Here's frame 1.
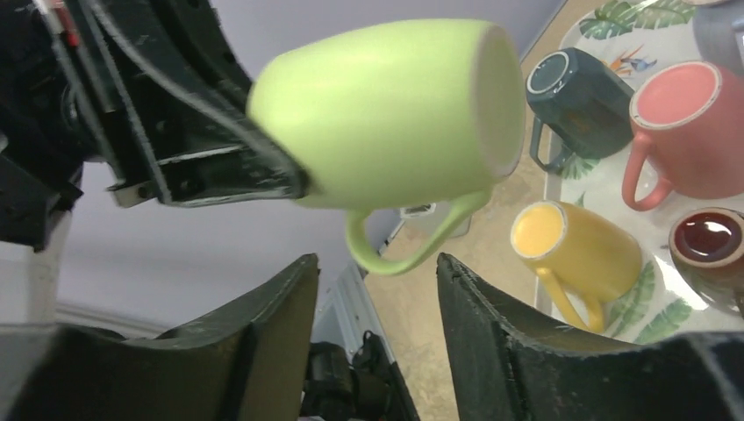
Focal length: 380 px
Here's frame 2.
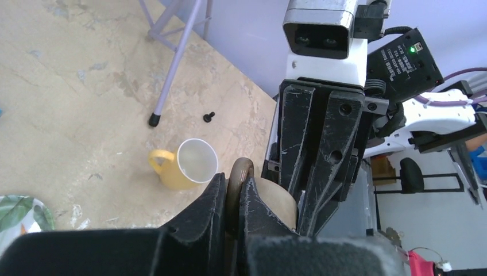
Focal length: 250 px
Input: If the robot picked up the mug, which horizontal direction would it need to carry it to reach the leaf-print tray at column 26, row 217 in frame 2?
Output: left
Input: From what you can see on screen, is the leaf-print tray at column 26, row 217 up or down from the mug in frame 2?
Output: down
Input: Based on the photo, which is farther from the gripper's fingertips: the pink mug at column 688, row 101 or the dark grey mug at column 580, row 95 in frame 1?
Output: the dark grey mug
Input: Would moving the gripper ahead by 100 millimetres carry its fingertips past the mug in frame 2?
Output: no
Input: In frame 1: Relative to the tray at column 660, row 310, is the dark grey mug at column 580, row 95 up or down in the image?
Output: up
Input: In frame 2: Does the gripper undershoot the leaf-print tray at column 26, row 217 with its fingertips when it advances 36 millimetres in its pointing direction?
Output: yes
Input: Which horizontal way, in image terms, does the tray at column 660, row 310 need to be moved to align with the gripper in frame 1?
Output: left
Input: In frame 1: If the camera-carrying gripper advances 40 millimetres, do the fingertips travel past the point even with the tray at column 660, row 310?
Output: no
